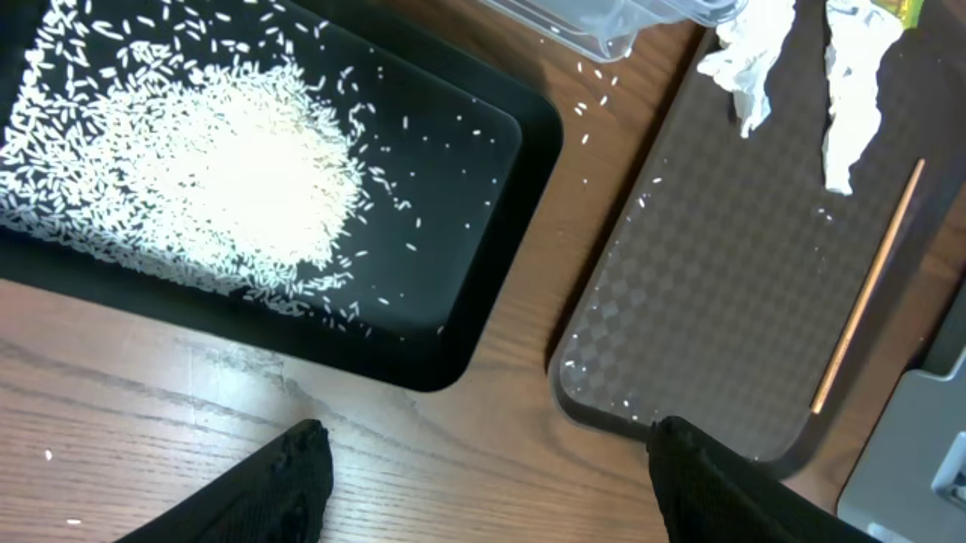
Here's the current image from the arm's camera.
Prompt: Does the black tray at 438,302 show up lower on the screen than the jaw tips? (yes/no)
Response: no

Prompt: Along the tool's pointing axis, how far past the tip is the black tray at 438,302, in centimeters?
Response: approx. 20.9 cm

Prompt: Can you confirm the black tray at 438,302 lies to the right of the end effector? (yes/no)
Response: no

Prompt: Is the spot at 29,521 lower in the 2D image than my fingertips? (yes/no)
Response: yes

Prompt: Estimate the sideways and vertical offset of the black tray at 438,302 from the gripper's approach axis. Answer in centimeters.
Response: 3.1 cm left, 8.7 cm down

